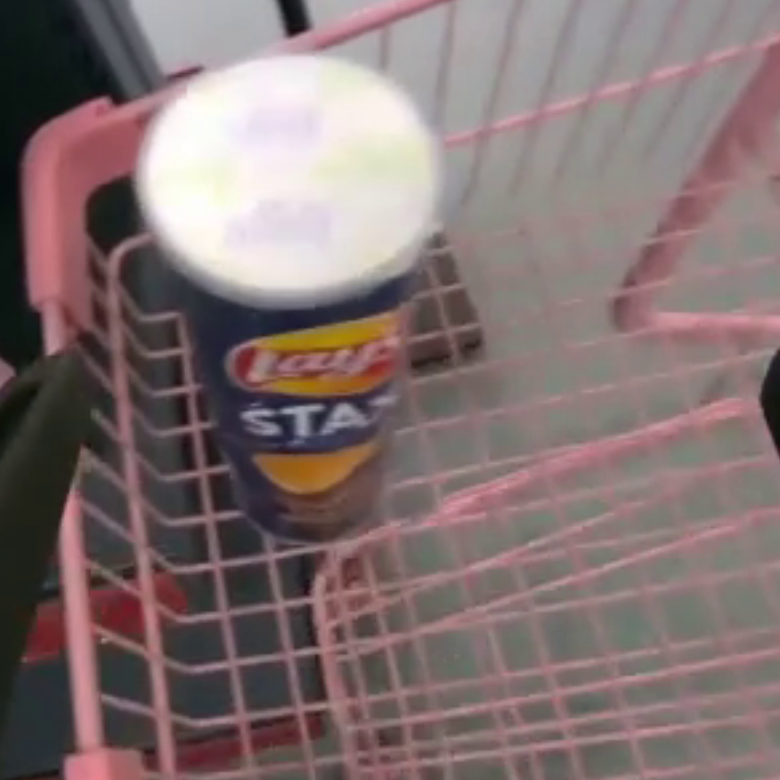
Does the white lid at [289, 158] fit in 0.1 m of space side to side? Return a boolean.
True
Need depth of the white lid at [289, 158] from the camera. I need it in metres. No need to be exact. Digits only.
0.20
